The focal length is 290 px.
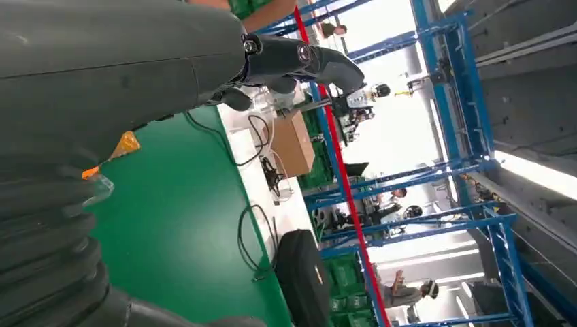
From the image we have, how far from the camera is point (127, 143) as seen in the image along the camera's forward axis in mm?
429

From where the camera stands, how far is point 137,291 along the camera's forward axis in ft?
1.318
